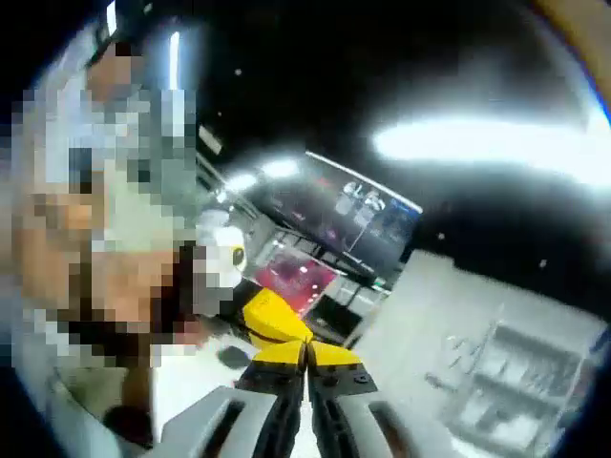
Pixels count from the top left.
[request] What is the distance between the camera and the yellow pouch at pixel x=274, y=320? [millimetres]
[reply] The distance from the camera to the yellow pouch at pixel x=274, y=320 is 113 millimeters.
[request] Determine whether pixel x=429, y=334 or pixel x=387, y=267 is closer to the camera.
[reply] Comparing pixel x=429, y=334 with pixel x=387, y=267, the nearer to the camera is pixel x=387, y=267.
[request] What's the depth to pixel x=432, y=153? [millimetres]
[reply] From where the picture was taken, pixel x=432, y=153 is about 1321 millimeters away.
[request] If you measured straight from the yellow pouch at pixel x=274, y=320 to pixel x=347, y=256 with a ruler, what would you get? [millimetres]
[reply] Straight-line distance, the yellow pouch at pixel x=274, y=320 to pixel x=347, y=256: 613 millimeters.
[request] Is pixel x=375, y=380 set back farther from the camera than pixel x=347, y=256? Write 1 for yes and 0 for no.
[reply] 1
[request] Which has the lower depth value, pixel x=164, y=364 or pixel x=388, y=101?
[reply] Pixel x=164, y=364 and pixel x=388, y=101 differ in depth, and the closer of them is pixel x=164, y=364.
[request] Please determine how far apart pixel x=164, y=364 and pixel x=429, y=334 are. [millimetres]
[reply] Measured point to point, pixel x=164, y=364 and pixel x=429, y=334 are 2889 millimeters apart.
